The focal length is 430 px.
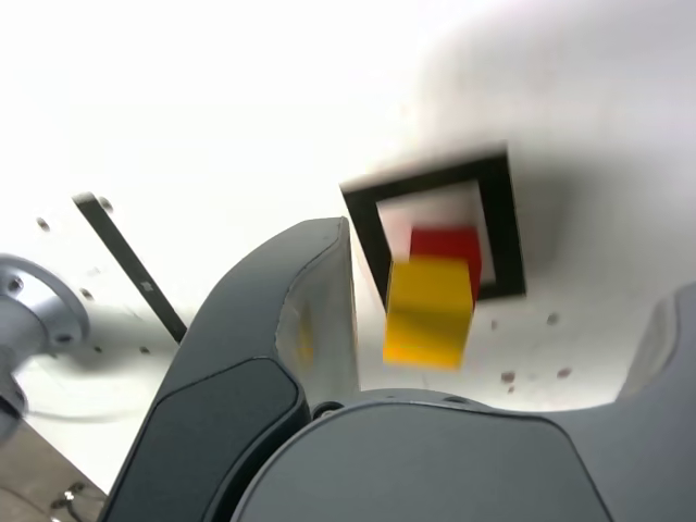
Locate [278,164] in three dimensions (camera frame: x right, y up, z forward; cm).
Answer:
(-4.0, 5.9, 25.9)

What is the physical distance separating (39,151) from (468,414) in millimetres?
329

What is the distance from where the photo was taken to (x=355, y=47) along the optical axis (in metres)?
0.215

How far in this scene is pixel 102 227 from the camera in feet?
1.019

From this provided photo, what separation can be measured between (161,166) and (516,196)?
221mm

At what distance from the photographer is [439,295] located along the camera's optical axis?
21.6 cm

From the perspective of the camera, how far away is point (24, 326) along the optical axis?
339 millimetres

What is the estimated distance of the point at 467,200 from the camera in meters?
0.251

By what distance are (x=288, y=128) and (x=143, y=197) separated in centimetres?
11.9

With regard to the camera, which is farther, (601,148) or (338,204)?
(338,204)

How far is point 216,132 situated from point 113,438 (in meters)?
0.417

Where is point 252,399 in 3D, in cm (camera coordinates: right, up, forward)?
(-1.5, -2.2, 6.7)

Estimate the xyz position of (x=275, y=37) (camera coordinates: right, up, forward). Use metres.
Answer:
(-0.036, 0.116, 0.218)

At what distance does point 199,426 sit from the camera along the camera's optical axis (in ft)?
0.211

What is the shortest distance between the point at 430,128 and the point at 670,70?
4.44 inches

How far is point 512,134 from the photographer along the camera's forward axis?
0.740 ft

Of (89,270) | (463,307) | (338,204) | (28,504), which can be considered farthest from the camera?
(28,504)

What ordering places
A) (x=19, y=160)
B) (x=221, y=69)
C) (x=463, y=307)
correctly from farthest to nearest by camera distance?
1. (x=19, y=160)
2. (x=221, y=69)
3. (x=463, y=307)

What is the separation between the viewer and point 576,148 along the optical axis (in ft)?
0.734

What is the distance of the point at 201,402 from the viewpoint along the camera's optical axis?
0.222 ft

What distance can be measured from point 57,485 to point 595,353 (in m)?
3.286

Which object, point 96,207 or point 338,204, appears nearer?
point 338,204

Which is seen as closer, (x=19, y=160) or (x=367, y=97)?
(x=367, y=97)
